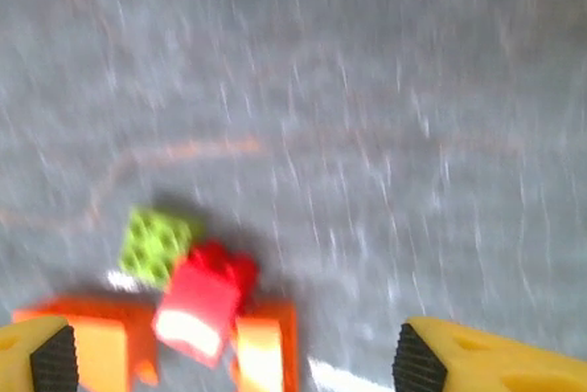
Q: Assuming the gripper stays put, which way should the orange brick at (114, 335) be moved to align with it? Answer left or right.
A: Right
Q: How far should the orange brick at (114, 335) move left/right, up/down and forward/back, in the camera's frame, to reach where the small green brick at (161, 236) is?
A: Right 22 millimetres, up 46 millimetres, forward 4 millimetres
